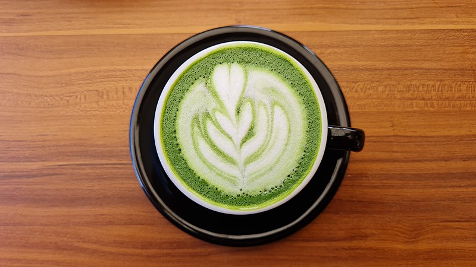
[request] In the real world, how wide is the green tea drink?
[reply] Around 10.4 cm, I'd say.
[request] What's the grasp width for the white cup rim?
[reply] Something like 10.4 cm.
[request] What's the actual width across the cup handle?
[reply] The cup handle: about 1.4 cm.
[request] Estimate the distance from the camera to the cup handle.
[reply] 30.6 cm from the camera.
[request] Find the distance between the green tea drink and the camera.
[reply] It's roughly 31.0 cm from the lens.
